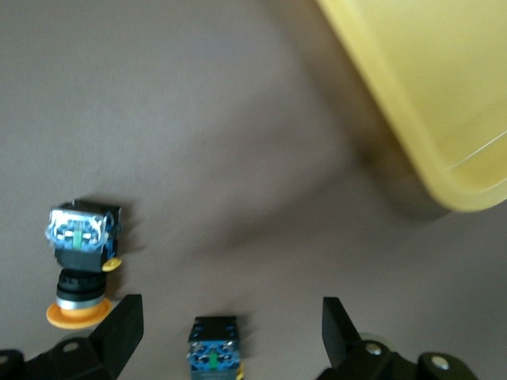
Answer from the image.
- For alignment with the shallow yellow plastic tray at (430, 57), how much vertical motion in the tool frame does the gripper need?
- 14.4 cm up
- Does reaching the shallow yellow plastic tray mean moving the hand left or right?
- right
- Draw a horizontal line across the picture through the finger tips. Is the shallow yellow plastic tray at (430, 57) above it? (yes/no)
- yes
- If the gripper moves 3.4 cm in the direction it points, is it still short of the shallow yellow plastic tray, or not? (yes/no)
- yes
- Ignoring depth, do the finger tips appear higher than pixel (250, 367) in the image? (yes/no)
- yes
